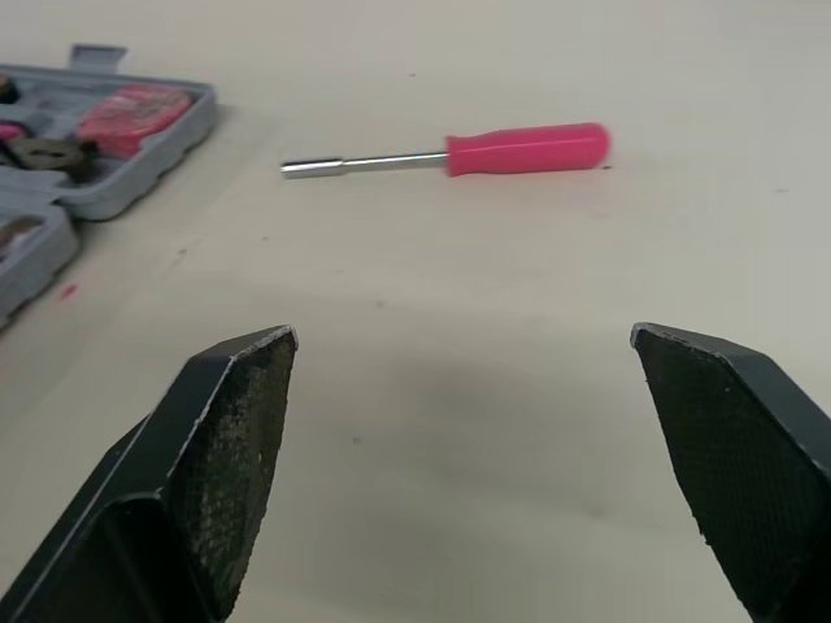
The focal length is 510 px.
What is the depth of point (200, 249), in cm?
23.4
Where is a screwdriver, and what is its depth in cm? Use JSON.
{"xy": [552, 148], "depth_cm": 25.3}
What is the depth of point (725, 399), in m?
0.072
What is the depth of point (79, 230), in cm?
24.7
